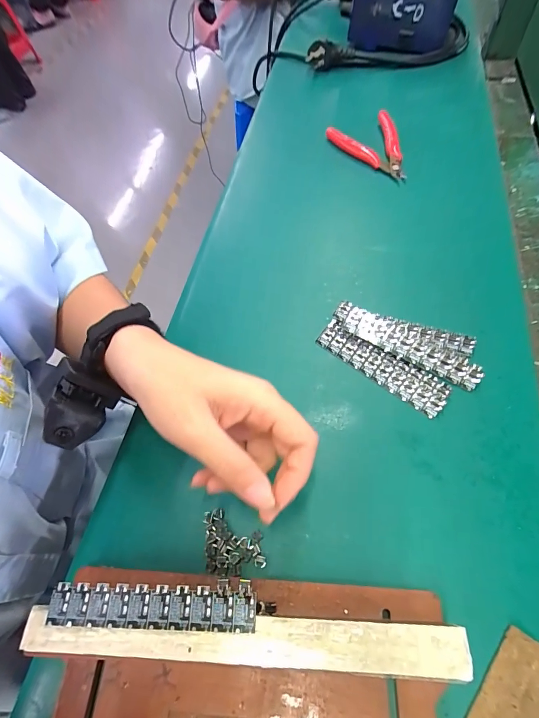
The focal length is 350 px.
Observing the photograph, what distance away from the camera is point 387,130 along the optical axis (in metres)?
0.43

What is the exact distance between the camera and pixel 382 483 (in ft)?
0.77

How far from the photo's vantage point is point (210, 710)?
0.17m

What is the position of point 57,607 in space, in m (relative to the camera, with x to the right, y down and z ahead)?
(-0.111, 0.132, 0.173)

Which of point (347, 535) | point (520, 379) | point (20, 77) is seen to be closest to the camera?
point (347, 535)

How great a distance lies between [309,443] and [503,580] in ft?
0.48

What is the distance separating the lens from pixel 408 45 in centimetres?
57.4

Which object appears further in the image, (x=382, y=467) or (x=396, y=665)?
(x=382, y=467)

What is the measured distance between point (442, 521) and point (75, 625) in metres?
0.22

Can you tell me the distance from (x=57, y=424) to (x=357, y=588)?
0.659 ft

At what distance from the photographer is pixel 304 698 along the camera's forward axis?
0.548 feet

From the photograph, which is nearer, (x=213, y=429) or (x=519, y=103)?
(x=213, y=429)

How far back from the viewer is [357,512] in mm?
227

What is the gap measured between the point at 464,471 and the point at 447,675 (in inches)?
4.64

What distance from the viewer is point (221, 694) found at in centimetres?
17.1

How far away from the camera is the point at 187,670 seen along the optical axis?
0.584 ft

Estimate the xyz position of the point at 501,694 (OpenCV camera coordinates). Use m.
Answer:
(0.120, 0.174, 0.166)

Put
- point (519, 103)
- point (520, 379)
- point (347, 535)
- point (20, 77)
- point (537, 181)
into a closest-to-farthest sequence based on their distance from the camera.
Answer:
point (347, 535) → point (520, 379) → point (537, 181) → point (519, 103) → point (20, 77)

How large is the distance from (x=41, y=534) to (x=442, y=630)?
10.09 inches

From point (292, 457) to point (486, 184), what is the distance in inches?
16.71

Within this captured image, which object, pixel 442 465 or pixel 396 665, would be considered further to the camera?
pixel 442 465

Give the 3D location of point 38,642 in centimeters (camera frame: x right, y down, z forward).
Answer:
(-11.8, 14.6, 16.6)

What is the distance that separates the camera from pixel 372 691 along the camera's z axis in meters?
0.17
